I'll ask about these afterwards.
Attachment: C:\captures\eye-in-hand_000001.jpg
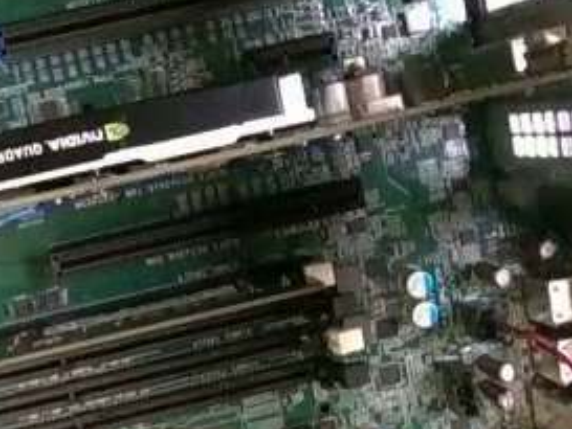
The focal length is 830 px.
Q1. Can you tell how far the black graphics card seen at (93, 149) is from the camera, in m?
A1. 0.161 m.

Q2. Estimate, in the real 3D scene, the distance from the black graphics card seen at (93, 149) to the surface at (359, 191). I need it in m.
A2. 0.095 m.

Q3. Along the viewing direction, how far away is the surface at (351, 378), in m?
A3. 0.232 m.

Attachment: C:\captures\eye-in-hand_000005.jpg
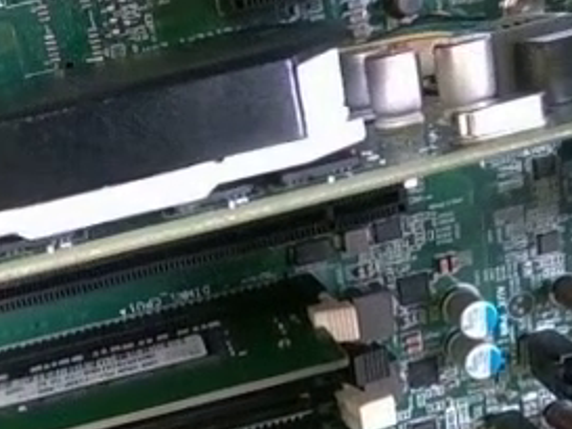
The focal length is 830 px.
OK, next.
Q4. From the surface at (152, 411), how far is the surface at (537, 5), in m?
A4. 0.100 m.

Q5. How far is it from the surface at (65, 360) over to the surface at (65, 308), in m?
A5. 0.011 m.

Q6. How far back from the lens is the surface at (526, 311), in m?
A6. 0.179 m.

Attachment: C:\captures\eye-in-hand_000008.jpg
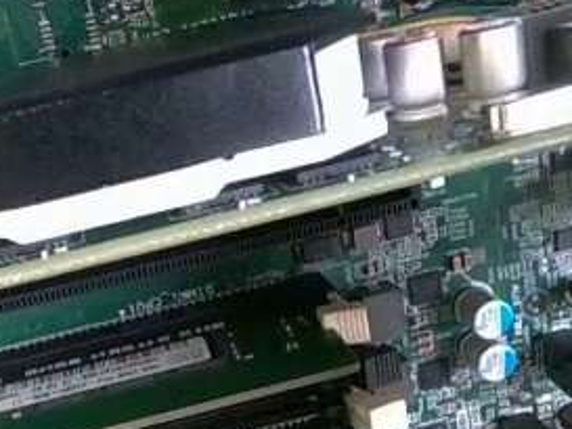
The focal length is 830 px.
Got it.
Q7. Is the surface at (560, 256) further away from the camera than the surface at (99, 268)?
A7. Yes.

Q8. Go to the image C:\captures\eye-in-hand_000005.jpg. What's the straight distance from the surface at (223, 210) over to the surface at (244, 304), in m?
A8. 0.077 m.

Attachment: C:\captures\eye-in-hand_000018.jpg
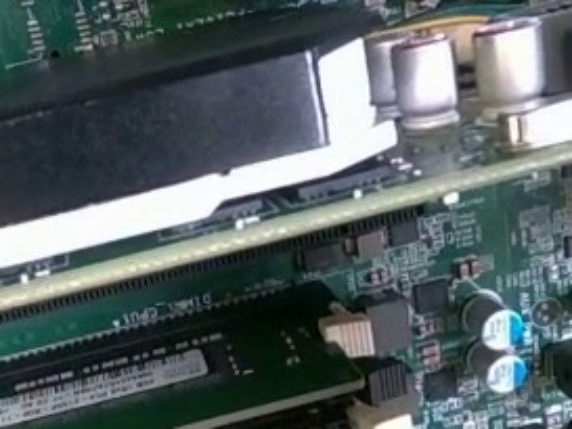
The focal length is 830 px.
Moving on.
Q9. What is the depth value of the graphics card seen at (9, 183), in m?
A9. 0.063 m.

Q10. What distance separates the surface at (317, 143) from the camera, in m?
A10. 0.069 m.

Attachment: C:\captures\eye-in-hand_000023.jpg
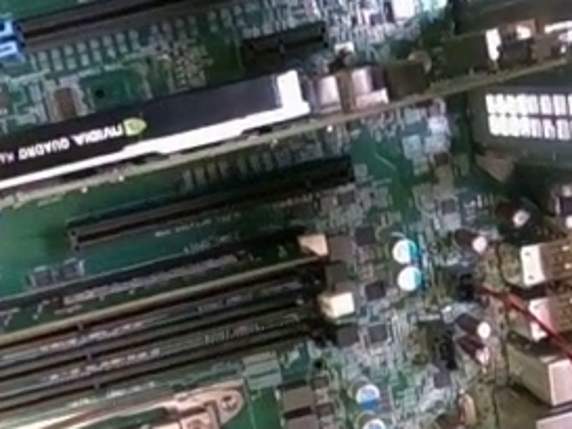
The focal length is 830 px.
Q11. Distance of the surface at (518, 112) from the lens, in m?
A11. 0.247 m.

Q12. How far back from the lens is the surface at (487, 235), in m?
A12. 0.285 m.

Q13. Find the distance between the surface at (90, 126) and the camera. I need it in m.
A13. 0.182 m.

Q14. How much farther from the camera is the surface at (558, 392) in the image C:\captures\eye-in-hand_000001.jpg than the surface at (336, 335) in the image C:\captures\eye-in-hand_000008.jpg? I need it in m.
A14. 0.120 m.

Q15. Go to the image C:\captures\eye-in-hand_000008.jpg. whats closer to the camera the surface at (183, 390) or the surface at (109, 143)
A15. The surface at (109, 143).

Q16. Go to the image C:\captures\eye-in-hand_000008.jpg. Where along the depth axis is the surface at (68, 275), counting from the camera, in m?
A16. 0.137 m.

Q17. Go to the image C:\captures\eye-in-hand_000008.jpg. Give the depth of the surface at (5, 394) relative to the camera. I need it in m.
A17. 0.131 m.

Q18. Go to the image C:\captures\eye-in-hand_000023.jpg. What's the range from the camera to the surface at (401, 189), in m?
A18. 0.277 m.

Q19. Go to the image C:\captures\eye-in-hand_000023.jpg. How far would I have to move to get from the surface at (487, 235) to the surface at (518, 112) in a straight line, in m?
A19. 0.052 m.

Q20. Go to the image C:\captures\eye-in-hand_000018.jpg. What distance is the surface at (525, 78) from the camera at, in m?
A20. 0.084 m.

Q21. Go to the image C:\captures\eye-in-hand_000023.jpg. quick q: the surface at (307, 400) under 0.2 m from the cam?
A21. No.

